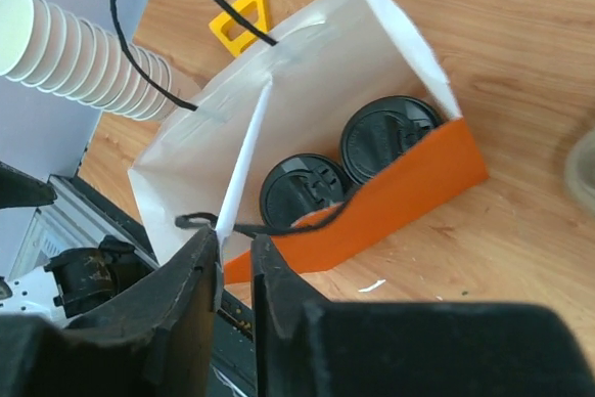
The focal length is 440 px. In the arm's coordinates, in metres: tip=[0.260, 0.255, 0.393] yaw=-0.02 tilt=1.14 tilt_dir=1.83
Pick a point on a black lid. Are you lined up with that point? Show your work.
Black lid: at (397, 120)
Where the gripper would land if lowered vertically: (431, 255)
Gap right in the picture ≈ 0.003 m
Gap up in the picture ≈ 0.110 m
Picture right, in the arm's axes = (cos(yaw), sin(yaw)) = (cos(-0.02), sin(-0.02)) = (1.000, -0.020)
Picture up, in the arm's axes = (-sin(yaw), cos(yaw)) = (0.020, 1.000)
Move = gap right × picture right + gap up × picture up = 0.003 × (1.000, -0.020) + 0.110 × (0.020, 1.000) = (0.005, 0.110) m
Target = tip + move = (0.260, 0.255) + (0.005, 0.110) = (0.265, 0.365) m
Length of the move = √(0.005² + 0.110²) = 0.110 m
Lined up (within 0.02 m)? 0.110 ≥ 0.02, so no
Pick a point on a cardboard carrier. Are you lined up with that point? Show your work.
Cardboard carrier: at (352, 56)
Where the gripper would land if lowered vertically: (431, 255)
Gap right in the picture ≈ -0.012 m
Gap up in the picture ≈ 0.143 m
Picture right, in the arm's axes = (cos(yaw), sin(yaw)) = (cos(-0.02), sin(-0.02)) = (1.000, -0.020)
Picture up, in the arm's axes = (-sin(yaw), cos(yaw)) = (0.020, 1.000)
Move = gap right × picture right + gap up × picture up = -0.012 × (1.000, -0.020) + 0.143 × (0.020, 1.000) = (-0.009, 0.143) m
Target = tip + move = (0.260, 0.255) + (-0.009, 0.143) = (0.251, 0.398) m
Length of the move = √((-0.009)² + 0.143²) = 0.143 m
Lined up (within 0.02 m)? 0.143 ≥ 0.02, so no
